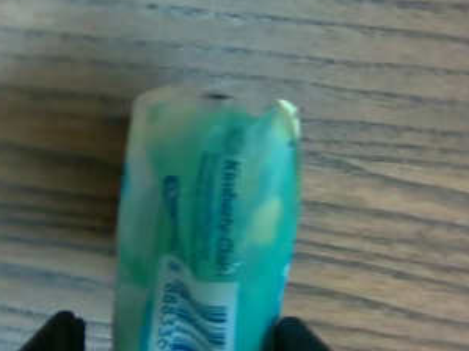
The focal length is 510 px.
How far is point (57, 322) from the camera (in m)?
0.088
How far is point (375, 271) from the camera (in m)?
0.142
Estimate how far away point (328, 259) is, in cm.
13.9
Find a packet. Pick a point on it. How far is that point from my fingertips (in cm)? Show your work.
Where the fingertips would meet: pixel (190, 340), depth ≈ 9.5 cm
Packet: pixel (212, 179), depth ≈ 8.0 cm
Ahead = object depth - fingertip depth = 8.0 - 9.5 = -1.5 cm
Right of the fingertips ≈ 0.3 cm
Down from the fingertips ≈ -3.1 cm
Distance = √(ahead² + right² + down²) = √((-1.5)² + 0.3² + (-3.1)²) = 3.5 cm
